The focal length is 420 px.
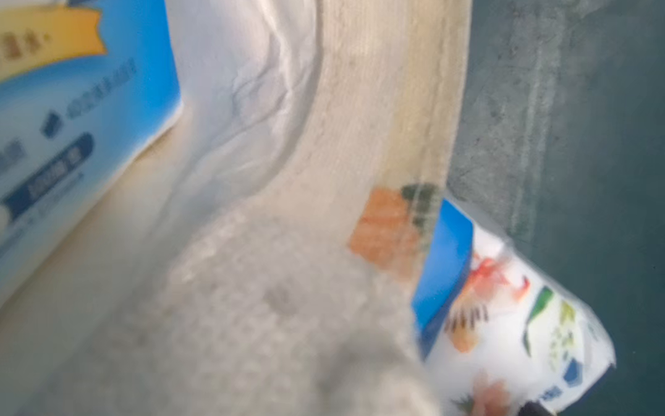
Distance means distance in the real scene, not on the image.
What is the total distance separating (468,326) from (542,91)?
8.9 centimetres

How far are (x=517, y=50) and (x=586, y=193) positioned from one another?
0.184ft

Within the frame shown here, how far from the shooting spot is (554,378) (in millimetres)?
105

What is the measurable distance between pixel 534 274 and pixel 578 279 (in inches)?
3.14

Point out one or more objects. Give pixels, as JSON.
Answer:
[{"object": "blurred rope handle", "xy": [295, 357]}]

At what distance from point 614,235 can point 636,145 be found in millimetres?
32

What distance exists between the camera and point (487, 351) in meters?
0.101

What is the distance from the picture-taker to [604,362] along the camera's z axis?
0.353ft

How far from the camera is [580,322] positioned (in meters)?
0.105

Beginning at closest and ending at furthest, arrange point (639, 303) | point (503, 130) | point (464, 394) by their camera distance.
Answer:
point (464, 394)
point (503, 130)
point (639, 303)

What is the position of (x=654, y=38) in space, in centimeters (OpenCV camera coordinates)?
(10.7, -5.4, 14.2)

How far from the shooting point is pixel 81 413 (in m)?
0.072

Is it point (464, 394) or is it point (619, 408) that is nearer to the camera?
point (464, 394)

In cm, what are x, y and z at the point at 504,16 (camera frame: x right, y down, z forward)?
(5.7, -6.0, 13.8)

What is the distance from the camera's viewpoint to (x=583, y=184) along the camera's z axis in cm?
15.7

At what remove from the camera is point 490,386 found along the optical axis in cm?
10.3

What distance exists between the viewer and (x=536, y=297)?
0.336 ft
